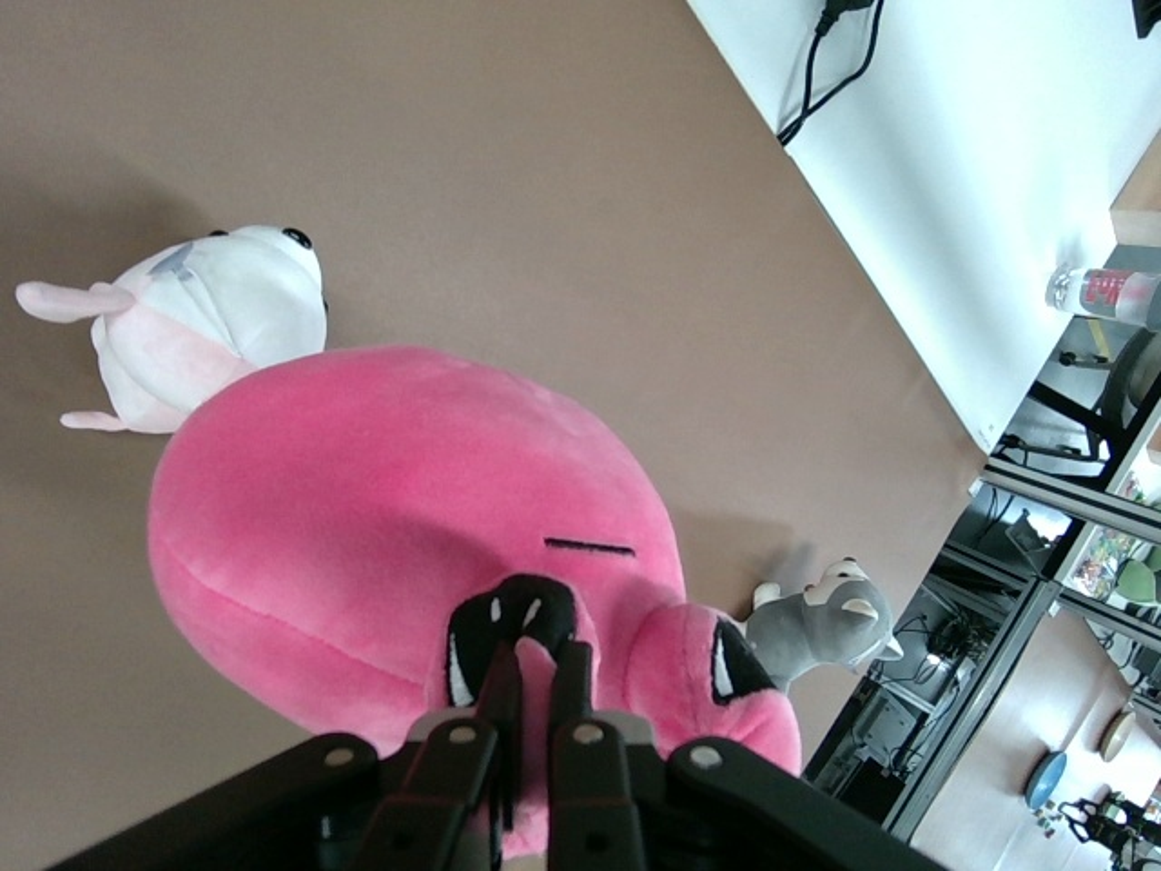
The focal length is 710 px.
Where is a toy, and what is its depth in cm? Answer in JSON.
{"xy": [400, 525], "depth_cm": 19.2}
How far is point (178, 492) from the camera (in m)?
0.195
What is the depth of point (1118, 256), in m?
1.180
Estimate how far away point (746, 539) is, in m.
0.876
